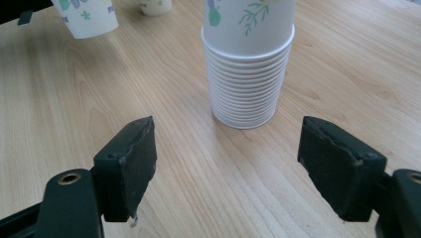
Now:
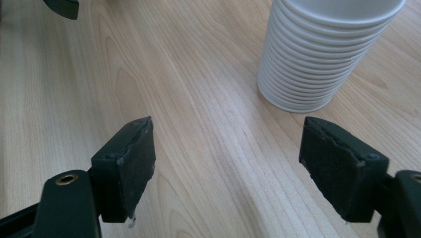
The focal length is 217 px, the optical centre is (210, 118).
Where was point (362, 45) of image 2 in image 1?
[272, 71]
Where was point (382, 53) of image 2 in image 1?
[315, 70]
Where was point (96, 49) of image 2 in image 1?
[71, 93]
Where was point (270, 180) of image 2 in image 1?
[225, 191]
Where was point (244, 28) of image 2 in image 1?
[200, 61]
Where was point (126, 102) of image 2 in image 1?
[98, 137]
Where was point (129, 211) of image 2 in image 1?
on the gripper
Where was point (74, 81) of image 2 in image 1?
[52, 124]
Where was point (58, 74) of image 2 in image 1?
[36, 120]
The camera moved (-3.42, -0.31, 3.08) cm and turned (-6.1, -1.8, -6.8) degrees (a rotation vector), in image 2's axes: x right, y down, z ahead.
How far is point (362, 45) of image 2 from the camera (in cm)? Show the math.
Same point in image 1: (272, 71)
Lens distortion: small
Without the rotation = (272, 71) rotated by (6.1, 1.8, 6.8) degrees = (288, 54)
Shift in x = 288 - 362 = -74 px
Pixels from centre = 288 - 210 = 78 px
Depth = (focal length * move right - pixels from centre * move ahead) / shift = (217 * (-3.42) - 78 * 3.08) / (-74) = (-742.14 - 240.24) / (-74) = -982.38 / (-74) = 13.3 cm
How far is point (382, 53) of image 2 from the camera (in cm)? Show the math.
Same point in image 1: (315, 70)
Lens distortion: small
Without the rotation = (315, 70) rotated by (6.1, 1.8, 6.8) degrees = (333, 58)
Shift in x = 333 - 382 = -49 px
Pixels from centre = 333 - 210 = 123 px
Depth = (focal length * move right - pixels from centre * move ahead) / shift = (217 * (-3.42) - 123 * 3.08) / (-49) = (-742.14 - 378.84) / (-49) = -1120.98 / (-49) = 22.9 cm
